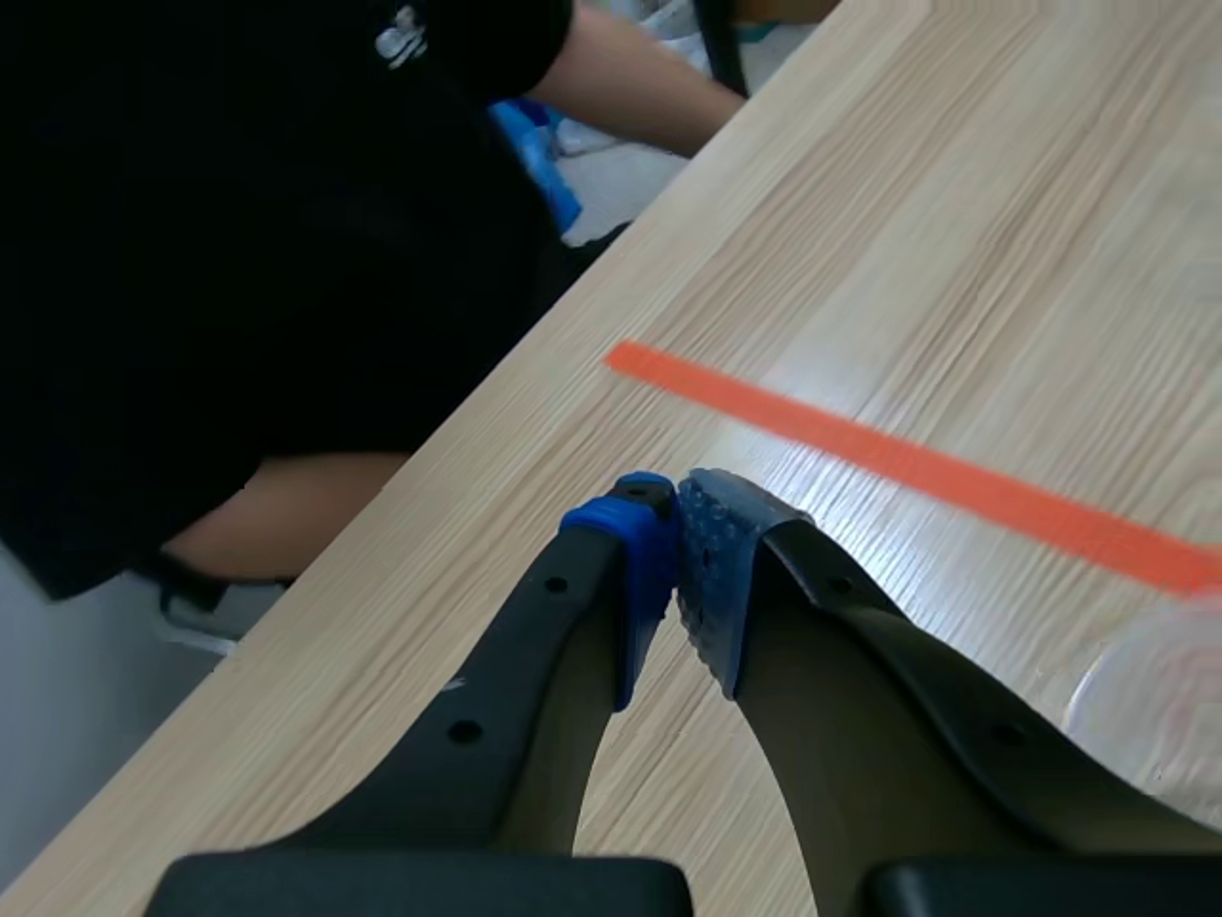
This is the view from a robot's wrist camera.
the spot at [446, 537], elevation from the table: 0.0 cm.
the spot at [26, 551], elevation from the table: 5.0 cm.
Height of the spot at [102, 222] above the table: 15.3 cm.
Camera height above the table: 25.8 cm.
